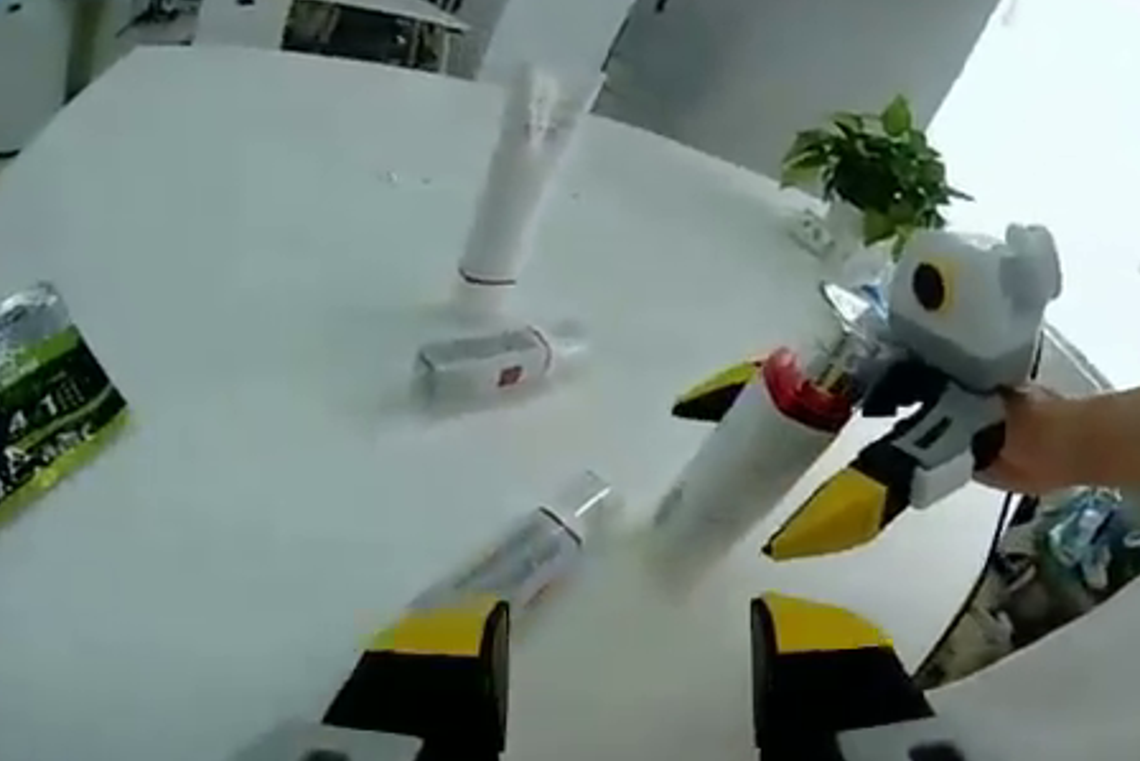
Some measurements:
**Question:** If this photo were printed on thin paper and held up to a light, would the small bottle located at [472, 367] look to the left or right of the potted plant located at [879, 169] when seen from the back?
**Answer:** right

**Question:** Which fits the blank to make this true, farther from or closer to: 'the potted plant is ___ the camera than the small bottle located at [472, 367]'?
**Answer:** farther from

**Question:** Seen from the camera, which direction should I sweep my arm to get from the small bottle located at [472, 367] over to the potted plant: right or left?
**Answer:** right

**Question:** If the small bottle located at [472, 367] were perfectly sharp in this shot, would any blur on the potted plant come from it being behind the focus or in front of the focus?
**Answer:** behind the focus

